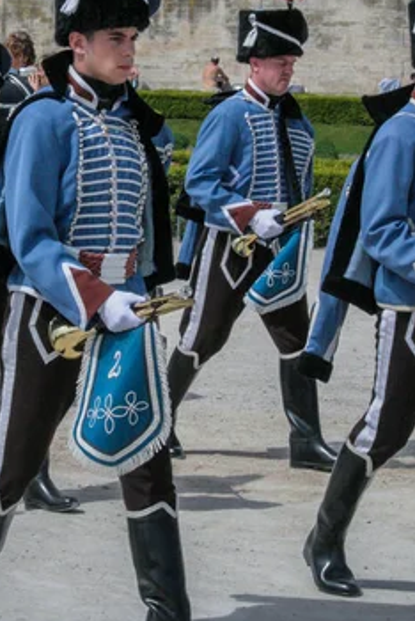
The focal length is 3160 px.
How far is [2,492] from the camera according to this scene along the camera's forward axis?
26.6 feet

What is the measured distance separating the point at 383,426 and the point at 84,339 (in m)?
1.38

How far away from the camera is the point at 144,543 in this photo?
7977mm

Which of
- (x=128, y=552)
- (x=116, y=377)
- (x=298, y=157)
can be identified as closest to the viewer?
(x=116, y=377)

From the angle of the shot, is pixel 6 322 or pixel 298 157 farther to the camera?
pixel 298 157

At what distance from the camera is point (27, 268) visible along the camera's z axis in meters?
7.92

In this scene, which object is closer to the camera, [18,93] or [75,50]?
[75,50]

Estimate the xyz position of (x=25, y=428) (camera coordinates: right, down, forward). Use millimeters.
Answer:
(-464, 301, 8068)

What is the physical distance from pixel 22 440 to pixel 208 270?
411cm

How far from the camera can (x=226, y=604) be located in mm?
8946

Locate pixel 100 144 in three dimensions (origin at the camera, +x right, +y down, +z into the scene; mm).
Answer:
(-276, -426, 8114)

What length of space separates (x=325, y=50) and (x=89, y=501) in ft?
147

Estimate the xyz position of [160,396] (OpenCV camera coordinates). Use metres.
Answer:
(-0.12, 0.22, 7.99)

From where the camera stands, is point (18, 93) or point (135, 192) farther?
point (18, 93)

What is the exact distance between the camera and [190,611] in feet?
27.5

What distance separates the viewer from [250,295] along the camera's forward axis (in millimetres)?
12150

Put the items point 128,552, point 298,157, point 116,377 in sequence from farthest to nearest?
point 298,157
point 128,552
point 116,377

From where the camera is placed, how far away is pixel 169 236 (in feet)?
28.0

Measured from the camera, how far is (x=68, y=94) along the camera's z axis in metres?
8.17

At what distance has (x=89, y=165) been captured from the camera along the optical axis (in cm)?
808

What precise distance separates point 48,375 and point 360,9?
47479 mm

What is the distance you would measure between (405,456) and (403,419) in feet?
11.2

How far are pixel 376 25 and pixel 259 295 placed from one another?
4338 centimetres
